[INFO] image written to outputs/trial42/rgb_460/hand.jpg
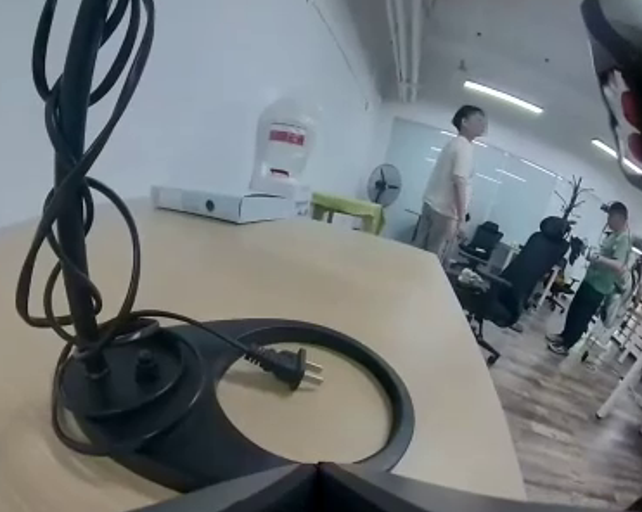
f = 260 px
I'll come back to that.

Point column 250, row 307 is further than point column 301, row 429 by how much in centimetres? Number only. 12.7
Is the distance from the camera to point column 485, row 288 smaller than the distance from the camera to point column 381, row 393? No
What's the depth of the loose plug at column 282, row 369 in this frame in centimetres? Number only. 14.6
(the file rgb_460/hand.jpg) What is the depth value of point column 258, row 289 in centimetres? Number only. 28.9
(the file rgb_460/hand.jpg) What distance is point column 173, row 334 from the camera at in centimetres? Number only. 13.7
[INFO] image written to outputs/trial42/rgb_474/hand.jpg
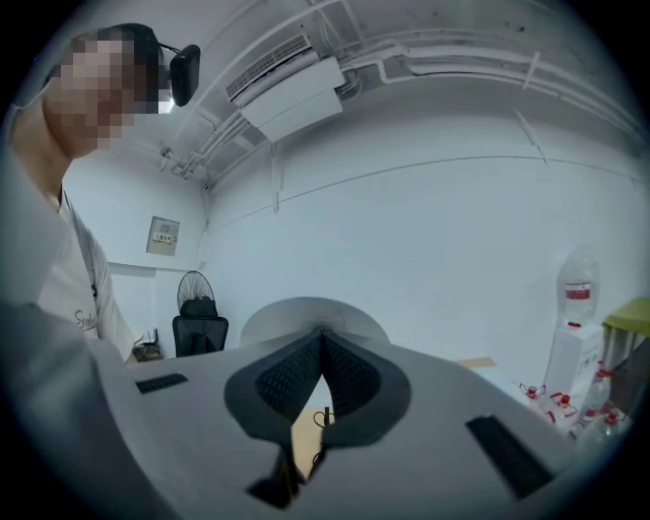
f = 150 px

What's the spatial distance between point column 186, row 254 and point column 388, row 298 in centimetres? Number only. 295.2
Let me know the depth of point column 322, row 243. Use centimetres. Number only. 121.8
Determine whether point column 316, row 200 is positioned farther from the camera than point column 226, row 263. No
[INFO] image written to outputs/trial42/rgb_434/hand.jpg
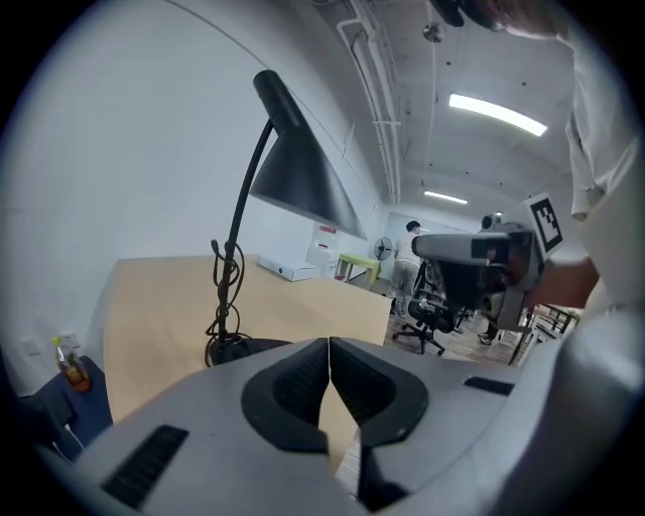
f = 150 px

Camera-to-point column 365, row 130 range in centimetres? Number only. 216.3
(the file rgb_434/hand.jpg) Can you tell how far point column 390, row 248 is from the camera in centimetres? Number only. 477.8
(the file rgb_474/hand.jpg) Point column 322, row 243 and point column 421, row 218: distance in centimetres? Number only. 74.5
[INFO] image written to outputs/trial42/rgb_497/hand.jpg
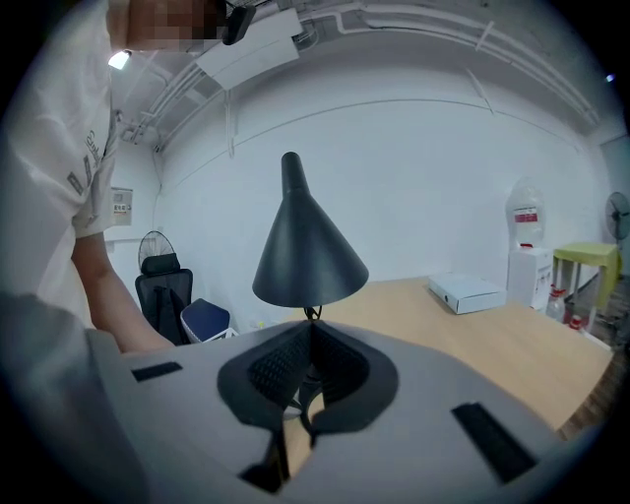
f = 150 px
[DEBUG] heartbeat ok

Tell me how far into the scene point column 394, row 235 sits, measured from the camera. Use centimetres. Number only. 92.5
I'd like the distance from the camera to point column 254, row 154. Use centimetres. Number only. 114.9
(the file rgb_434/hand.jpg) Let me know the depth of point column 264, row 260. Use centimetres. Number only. 84.0
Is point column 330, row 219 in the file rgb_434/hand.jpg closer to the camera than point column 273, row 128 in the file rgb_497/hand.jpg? Yes
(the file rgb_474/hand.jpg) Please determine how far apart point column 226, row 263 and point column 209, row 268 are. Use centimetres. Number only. 52.1
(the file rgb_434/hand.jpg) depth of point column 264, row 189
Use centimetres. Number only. 12.7
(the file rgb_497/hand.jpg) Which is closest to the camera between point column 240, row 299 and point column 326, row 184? point column 326, row 184
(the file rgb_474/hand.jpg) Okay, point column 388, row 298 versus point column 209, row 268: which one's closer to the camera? point column 388, row 298
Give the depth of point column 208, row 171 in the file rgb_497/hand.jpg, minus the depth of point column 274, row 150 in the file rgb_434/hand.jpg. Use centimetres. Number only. 117.4
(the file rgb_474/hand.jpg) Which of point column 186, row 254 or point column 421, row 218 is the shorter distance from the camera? point column 421, row 218
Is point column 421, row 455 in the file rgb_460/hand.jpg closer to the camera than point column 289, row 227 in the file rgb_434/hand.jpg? Yes
